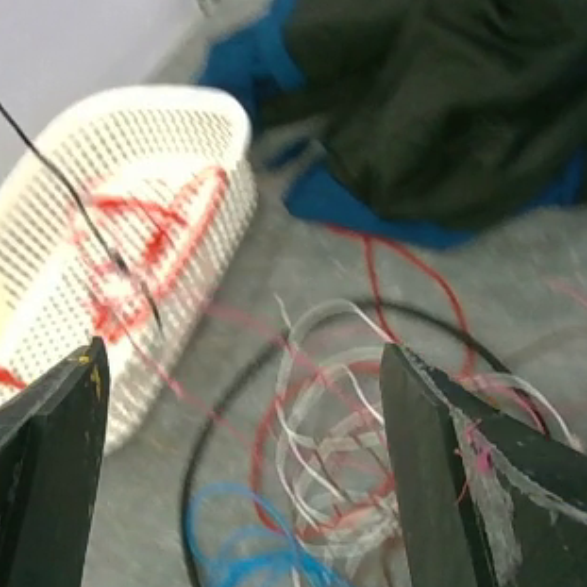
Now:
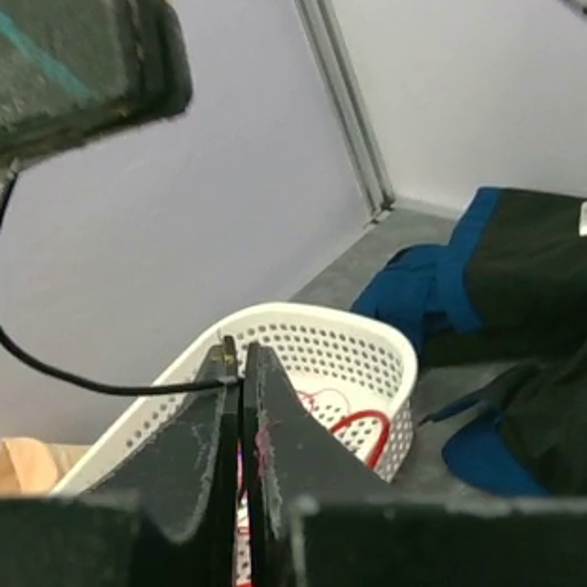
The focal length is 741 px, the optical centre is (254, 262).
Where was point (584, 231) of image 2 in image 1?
out of view
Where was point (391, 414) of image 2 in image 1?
[229, 170]
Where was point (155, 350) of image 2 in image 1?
[5, 166]
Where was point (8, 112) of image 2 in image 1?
moved
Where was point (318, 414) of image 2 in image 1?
[169, 192]
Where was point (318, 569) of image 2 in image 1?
on the gripper
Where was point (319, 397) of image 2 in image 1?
[169, 176]
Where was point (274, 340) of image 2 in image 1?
[117, 131]
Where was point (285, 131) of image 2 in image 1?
out of view
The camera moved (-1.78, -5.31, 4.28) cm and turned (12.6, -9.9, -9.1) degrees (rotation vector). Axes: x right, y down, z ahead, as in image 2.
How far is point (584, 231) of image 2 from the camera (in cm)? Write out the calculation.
Match in image 1: out of view, so can't triangulate
Depth by eye ≈ 59.2 cm
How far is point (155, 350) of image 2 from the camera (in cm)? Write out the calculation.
Match in image 1: (5, 166)
Lens distortion: small
Corrected for the turn = (5, 166) rotated by (-12.6, 9.9, 9.1) degrees = (147, 303)
Disparity in y = 303 − 350 = -47 px
Pixels from centre = 303 − 262 = 41 px
Depth = (focal length × move down − pixels from centre × move ahead) ÷ disparity = (741 × (-5.31) − 41 × 4.28) ÷ (-47) = (-3934.71 − 175.48) ÷ (-47) = -4110.19 ÷ (-47) = 87.5 cm
